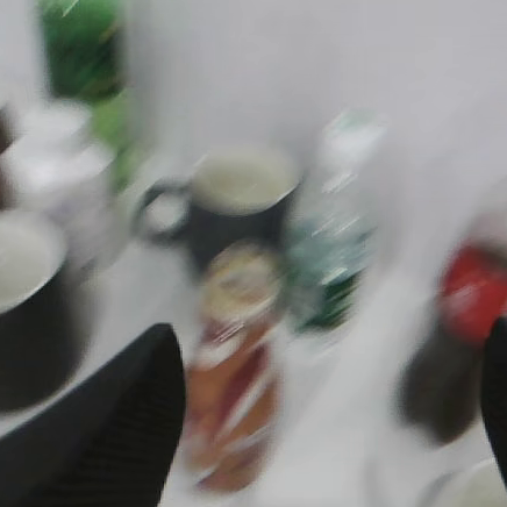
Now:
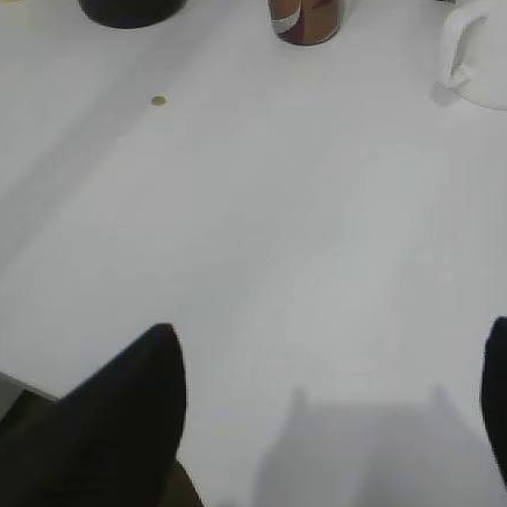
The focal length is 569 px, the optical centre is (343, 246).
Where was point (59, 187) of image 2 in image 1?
out of view
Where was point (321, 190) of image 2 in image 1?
out of view
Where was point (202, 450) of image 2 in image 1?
out of view
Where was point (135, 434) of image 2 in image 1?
on the gripper
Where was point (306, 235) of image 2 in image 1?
out of view
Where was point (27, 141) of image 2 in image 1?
hidden
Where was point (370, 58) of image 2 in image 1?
out of view
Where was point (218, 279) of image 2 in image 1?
out of view
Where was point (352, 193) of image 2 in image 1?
out of view
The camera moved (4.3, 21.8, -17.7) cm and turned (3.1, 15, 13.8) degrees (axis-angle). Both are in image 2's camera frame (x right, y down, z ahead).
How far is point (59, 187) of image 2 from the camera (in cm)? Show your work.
Match in image 1: out of view, so can't triangulate
Depth ≈ 37.8 cm
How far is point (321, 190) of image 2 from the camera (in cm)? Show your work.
Match in image 1: out of view, so can't triangulate
Depth ≈ 37.1 cm
